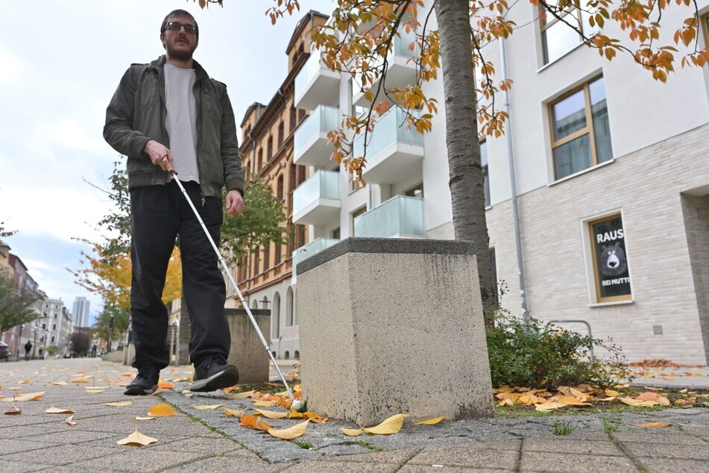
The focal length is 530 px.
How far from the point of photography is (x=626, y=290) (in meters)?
10.2

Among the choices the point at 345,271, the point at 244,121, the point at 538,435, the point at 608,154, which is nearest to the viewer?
the point at 538,435

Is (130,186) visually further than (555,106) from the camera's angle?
No

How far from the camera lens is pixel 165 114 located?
11.8 ft

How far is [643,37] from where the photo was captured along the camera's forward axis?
196 inches

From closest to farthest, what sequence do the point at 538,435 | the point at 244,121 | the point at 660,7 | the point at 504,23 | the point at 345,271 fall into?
the point at 538,435 → the point at 345,271 → the point at 660,7 → the point at 504,23 → the point at 244,121

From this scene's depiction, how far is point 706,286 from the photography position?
9.11 m

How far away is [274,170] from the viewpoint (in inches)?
1209

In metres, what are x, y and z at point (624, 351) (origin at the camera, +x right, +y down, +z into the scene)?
(5.08, 2.17, 10.06)

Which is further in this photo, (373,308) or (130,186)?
(130,186)

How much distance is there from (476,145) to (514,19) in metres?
10.4

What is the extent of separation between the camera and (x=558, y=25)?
12594 mm

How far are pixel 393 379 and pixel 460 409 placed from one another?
1.16 ft

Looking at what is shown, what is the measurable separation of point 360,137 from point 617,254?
996 centimetres

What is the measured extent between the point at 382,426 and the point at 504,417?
0.71 metres

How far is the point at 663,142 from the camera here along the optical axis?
9664 millimetres

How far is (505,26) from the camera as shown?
607 cm

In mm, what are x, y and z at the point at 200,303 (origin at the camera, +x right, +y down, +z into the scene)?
(-919, 399, 3199)

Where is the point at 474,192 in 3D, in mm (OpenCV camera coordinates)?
(980, -356, 4363)

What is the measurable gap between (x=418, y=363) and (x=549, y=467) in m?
0.90

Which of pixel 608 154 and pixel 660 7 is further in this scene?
pixel 608 154

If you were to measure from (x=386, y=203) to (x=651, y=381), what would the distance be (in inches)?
425

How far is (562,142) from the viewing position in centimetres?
1202
